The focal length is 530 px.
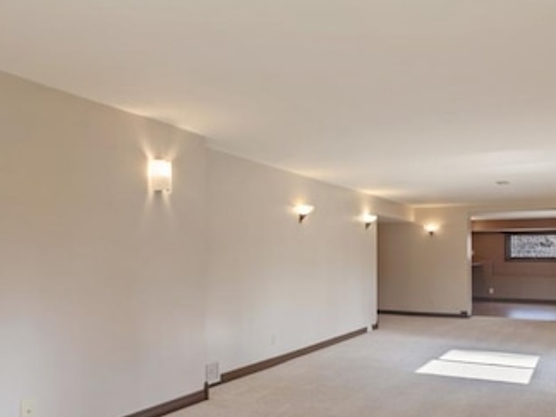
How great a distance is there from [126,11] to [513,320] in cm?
925

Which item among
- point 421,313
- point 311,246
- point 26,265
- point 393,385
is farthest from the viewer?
point 421,313

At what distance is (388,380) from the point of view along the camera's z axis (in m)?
5.13

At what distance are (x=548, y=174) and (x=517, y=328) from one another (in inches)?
125

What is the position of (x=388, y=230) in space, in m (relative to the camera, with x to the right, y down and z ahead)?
(2.30, 0.48, 11.04)

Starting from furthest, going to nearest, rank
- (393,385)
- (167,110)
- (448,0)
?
(393,385), (167,110), (448,0)

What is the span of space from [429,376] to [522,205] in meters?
5.49

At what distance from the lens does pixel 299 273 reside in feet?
21.3

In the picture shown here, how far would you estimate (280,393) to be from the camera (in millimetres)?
4635

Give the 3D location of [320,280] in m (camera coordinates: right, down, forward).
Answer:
(0.56, 0.96, 6.98)

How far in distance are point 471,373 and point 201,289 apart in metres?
2.99

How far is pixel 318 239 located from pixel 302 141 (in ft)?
7.88

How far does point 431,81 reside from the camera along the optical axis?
3.22m

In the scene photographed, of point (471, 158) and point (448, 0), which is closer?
point (448, 0)

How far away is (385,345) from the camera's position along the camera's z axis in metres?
7.08

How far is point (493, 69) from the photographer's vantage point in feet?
9.89

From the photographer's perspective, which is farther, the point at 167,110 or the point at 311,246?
the point at 311,246

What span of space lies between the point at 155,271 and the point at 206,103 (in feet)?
4.39

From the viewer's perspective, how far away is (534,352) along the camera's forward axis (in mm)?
6552

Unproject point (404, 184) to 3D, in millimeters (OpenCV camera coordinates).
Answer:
(1780, -323, 7527)

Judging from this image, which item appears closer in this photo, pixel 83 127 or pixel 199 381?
pixel 83 127

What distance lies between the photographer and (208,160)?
5.09 m

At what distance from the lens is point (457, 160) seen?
5.64m
